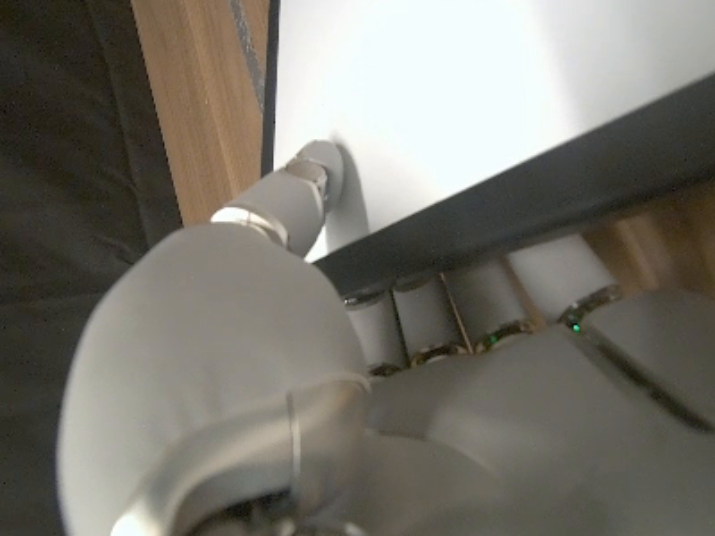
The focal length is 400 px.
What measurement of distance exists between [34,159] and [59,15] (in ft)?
0.64

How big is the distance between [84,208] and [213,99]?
0.21 m

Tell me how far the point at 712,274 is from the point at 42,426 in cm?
52.1

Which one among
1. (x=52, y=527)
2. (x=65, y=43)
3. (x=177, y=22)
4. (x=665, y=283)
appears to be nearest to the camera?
(x=665, y=283)

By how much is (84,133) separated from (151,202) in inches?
4.21

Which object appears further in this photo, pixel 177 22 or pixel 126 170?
pixel 126 170

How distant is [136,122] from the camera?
516mm

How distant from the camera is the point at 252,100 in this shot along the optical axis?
33.7 cm

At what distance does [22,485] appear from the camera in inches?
14.52

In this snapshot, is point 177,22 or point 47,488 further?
point 177,22

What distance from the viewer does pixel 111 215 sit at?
0.47m

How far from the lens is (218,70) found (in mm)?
375

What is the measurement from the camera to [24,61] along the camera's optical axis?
45.5cm

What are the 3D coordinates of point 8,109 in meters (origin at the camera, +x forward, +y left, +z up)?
(0.433, 0.398, 0.166)

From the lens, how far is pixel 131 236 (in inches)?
18.88

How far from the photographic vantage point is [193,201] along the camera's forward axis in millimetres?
476

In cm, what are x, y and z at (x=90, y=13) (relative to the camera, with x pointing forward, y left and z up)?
(51.4, 36.0, 31.5)

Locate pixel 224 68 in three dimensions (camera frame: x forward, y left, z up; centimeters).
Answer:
(36.7, 12.6, 17.3)

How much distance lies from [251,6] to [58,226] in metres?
0.32

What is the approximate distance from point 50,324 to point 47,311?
1.3 cm

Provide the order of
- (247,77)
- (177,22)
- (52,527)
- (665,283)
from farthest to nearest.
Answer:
1. (177,22)
2. (52,527)
3. (247,77)
4. (665,283)

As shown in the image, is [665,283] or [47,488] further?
[47,488]

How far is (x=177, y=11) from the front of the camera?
16.81 inches
